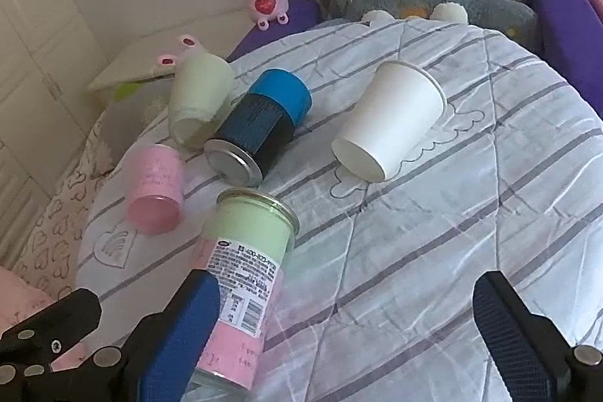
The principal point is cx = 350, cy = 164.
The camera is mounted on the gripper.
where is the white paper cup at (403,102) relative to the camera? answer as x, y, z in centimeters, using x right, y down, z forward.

(4.8, -5.7, 31.2)

